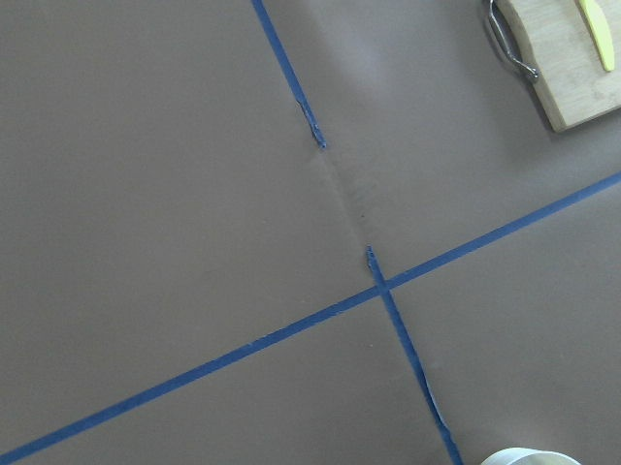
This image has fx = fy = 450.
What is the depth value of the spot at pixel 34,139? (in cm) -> 40.5 cm
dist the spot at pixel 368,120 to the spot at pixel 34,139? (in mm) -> 310 mm
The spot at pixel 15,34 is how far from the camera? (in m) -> 0.414 m
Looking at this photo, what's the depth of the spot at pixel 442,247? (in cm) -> 44.3 cm
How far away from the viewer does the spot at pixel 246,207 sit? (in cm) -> 42.3 cm
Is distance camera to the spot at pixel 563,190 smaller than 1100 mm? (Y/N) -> Y
